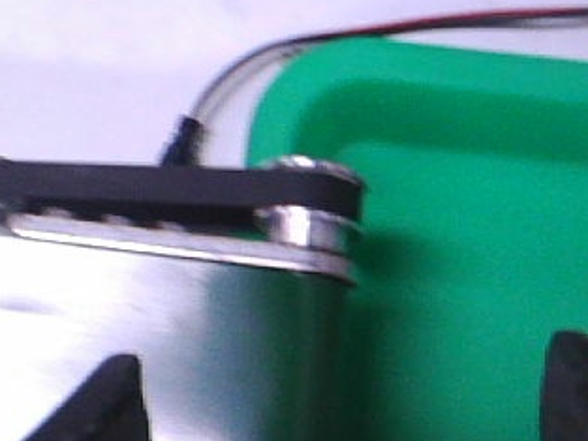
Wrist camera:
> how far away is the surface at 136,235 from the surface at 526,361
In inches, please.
~5.1in
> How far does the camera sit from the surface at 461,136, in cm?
~28.8cm
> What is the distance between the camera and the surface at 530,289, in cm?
~28.5cm
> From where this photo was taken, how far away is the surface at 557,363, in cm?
~10.6cm
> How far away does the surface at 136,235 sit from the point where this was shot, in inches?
~8.7in
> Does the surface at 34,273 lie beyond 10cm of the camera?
yep
